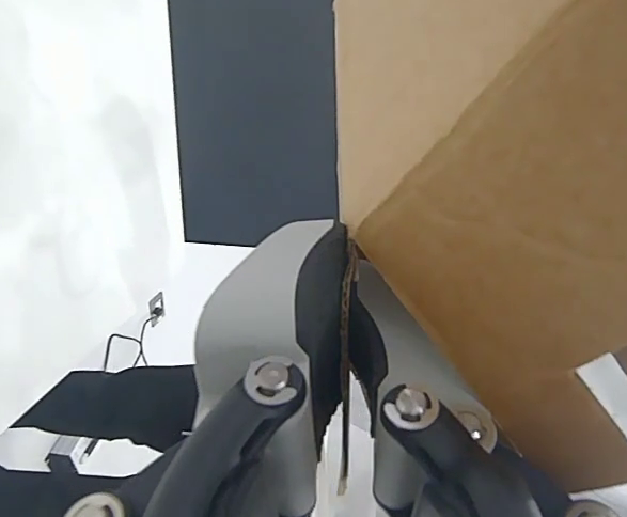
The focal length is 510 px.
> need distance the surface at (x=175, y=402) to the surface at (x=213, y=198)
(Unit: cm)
50.3cm.
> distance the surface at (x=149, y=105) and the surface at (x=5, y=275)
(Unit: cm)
28.3cm.
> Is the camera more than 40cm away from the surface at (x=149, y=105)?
Yes.
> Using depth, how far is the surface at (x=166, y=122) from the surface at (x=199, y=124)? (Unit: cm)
59.5cm.
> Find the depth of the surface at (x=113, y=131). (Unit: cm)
53.1cm.
